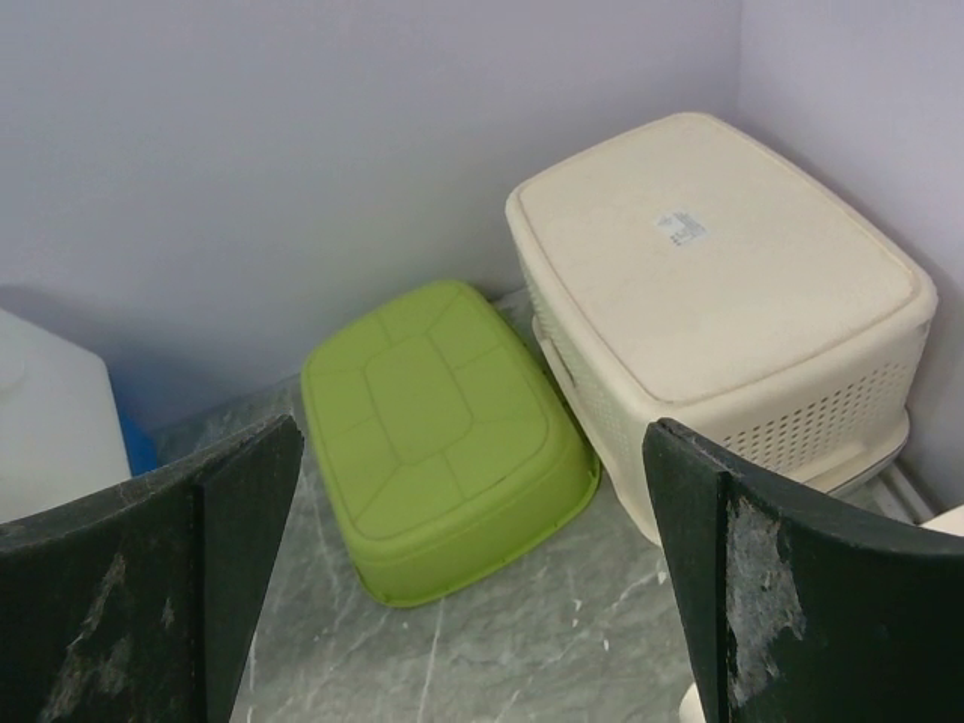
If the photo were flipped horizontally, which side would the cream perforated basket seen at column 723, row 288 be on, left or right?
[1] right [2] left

2

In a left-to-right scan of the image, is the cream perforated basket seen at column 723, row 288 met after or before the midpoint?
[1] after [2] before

1

